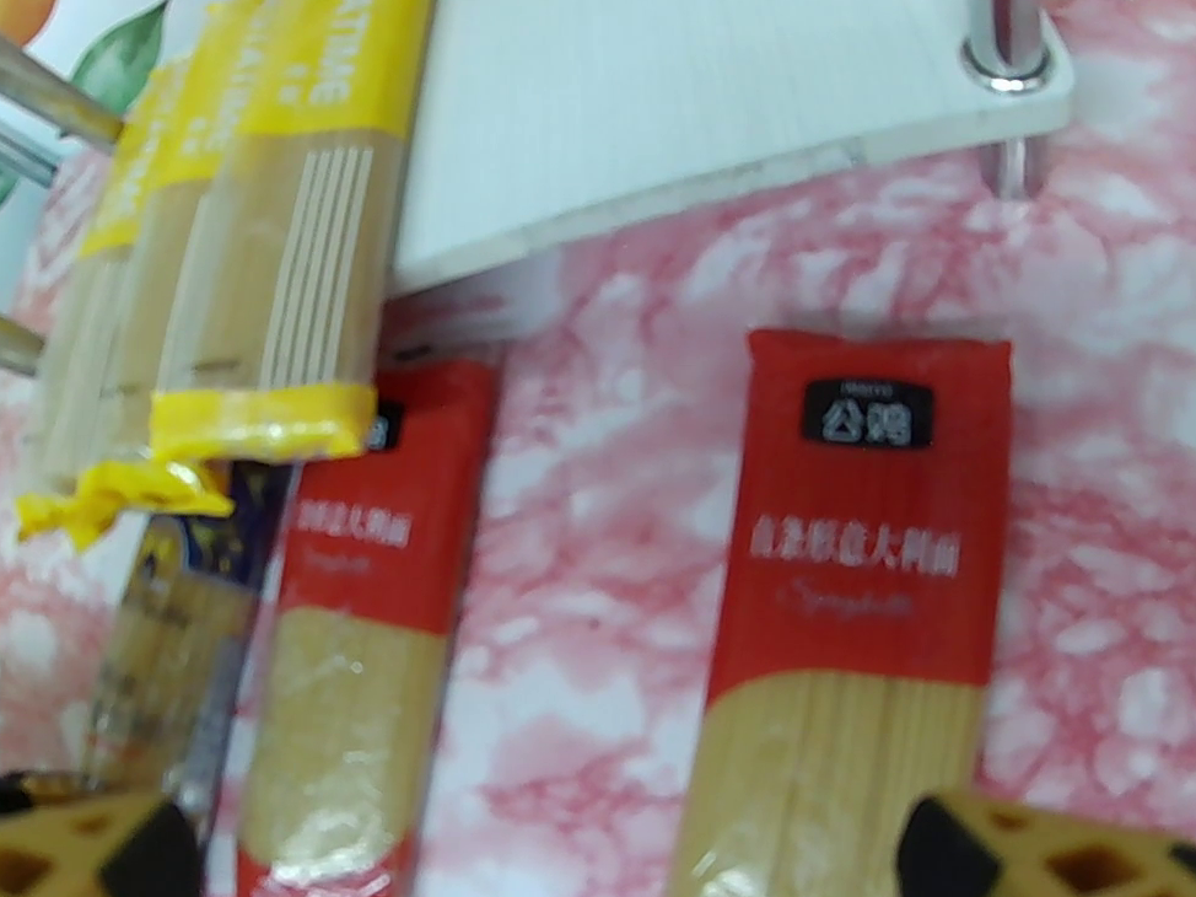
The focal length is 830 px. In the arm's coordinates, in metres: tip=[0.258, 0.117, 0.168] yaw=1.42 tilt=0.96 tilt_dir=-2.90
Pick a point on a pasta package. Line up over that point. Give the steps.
Pasta package: pixel (857, 622)
Going straight down, the gripper lands at: (801, 806)
Offset right in the picture ≈ 0.020 m
Offset up in the picture ≈ 0.051 m
Picture right, in the arm's axes = (cos(yaw), sin(yaw)) = (cos(1.42), sin(1.42)) = (0.150, 0.989)
Picture up, in the arm's axes = (-sin(yaw), cos(yaw)) = (-0.989, 0.150)
Move = offset right * picture right + offset up * picture up = 0.020 * (0.150, 0.989) + 0.051 * (-0.989, 0.150) = (-0.047, 0.027) m
Goal = tip + move = (0.258, 0.117) + (-0.047, 0.027) = (0.211, 0.144) m
Length of the move = sqrt((-0.047)^2 + 0.027^2) = 0.054 m
Lined up already (within 0.02 m)? 0.054 >= 0.02, so no
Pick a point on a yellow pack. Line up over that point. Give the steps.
Yellow pack: pixel (268, 372)
Going straight down, the gripper lands at: (801, 806)
Offset right in the picture ≈ -0.144 m
Offset up in the picture ≈ 0.138 m
Picture right, in the arm's axes = (cos(yaw), sin(yaw)) = (cos(1.42), sin(1.42)) = (0.150, 0.989)
Picture up, in the arm's axes = (-sin(yaw), cos(yaw)) = (-0.989, 0.150)
Move = offset right * picture right + offset up * picture up = -0.144 * (0.150, 0.989) + 0.138 * (-0.989, 0.150) = (-0.158, -0.122) m
Goal = tip + move = (0.258, 0.117) + (-0.158, -0.122) = (0.100, -0.005) m
Length of the move = sqrt((-0.158)^2 + (-0.122)^2) = 0.200 m
Lined up already (within 0.02 m)? 0.200 >= 0.02, so no
